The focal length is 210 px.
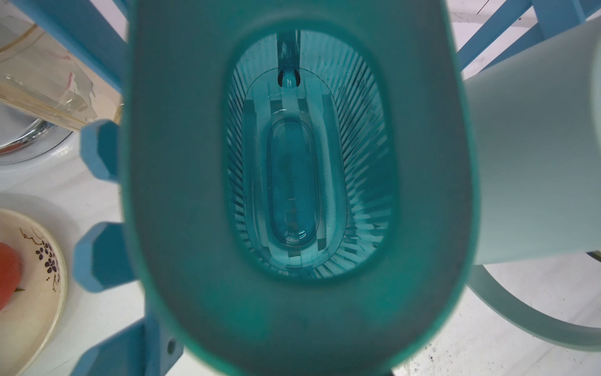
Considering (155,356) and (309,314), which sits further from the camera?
(155,356)

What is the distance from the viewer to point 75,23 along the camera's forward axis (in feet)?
0.21

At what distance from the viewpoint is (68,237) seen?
206mm

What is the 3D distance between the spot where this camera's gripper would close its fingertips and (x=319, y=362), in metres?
0.06

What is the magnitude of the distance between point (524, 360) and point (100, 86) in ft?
1.57

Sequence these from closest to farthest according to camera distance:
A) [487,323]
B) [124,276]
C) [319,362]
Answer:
[319,362], [124,276], [487,323]

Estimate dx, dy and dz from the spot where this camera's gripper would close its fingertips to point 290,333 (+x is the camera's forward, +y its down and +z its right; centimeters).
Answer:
(-5.0, -2.1, -0.4)

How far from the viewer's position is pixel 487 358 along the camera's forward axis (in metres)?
0.24

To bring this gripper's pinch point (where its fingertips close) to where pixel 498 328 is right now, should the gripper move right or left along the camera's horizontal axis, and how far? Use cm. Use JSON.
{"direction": "right", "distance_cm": 22.4}

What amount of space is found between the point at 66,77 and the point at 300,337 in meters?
0.19

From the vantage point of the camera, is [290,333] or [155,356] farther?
[155,356]

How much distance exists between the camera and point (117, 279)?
2.77 inches

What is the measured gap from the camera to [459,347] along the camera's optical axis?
0.24 metres

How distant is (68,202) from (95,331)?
12.1cm

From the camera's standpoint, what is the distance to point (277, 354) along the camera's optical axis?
0.137 feet

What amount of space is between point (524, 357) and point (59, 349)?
0.49 m

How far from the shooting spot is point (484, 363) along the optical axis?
239 millimetres

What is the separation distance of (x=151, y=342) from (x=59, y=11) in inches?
4.03

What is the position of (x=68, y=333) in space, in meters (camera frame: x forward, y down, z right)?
(0.194, 0.125, -0.222)

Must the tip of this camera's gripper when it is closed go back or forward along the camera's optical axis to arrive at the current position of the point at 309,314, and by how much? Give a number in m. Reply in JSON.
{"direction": "back", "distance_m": 0.046}

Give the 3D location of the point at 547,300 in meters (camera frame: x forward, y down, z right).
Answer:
(0.261, 0.132, 0.298)

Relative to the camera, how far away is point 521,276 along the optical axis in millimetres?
262

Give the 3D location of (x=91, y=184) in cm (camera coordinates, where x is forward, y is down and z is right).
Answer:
(21.6, -0.3, -22.3)

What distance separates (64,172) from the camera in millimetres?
214

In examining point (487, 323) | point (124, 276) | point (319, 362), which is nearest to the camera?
point (319, 362)

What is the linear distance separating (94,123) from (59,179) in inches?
9.00

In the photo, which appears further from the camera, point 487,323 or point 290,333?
point 487,323
